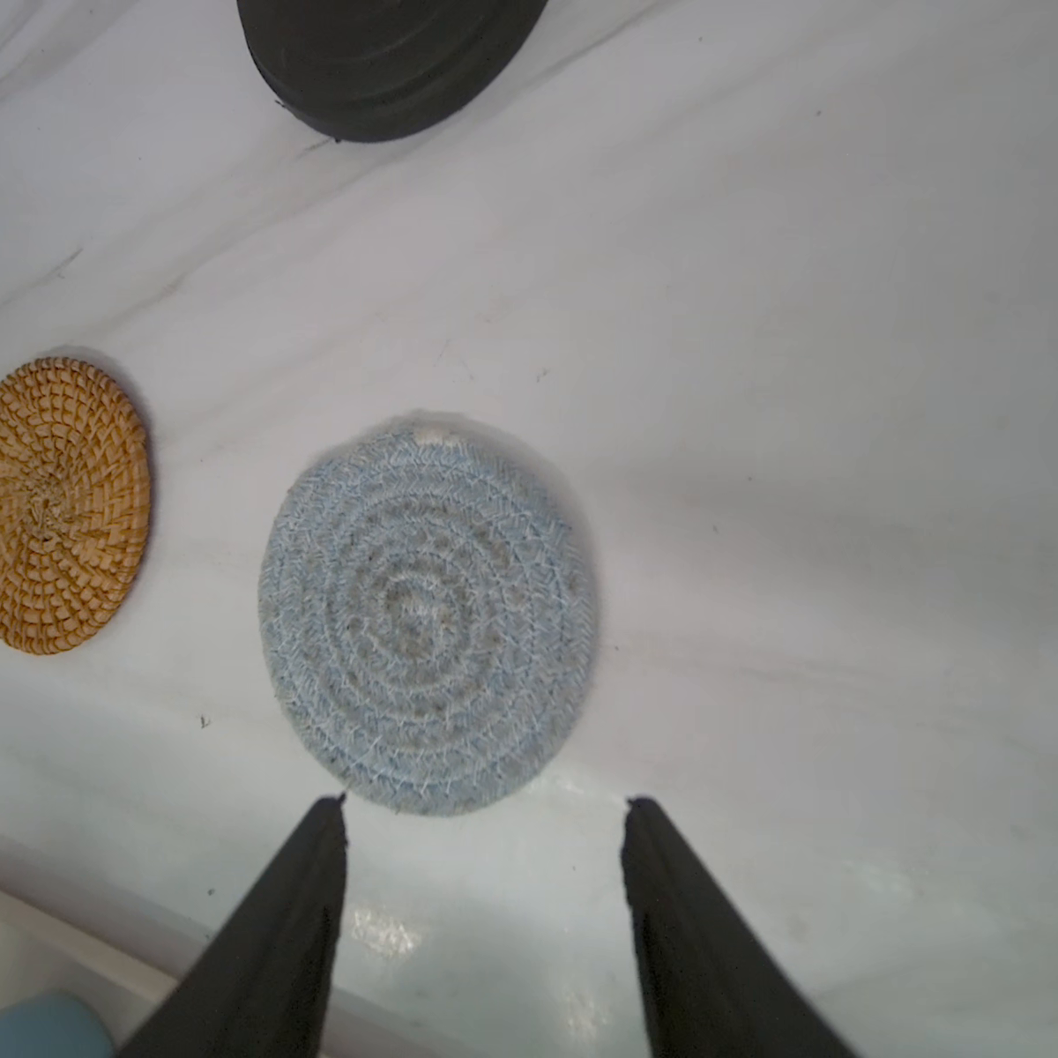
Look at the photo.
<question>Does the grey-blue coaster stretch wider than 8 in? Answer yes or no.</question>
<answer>no</answer>
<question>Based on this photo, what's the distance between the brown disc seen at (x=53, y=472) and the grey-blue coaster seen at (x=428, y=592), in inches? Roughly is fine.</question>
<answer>6 in</answer>
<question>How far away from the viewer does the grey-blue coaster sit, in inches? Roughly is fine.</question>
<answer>7 in</answer>
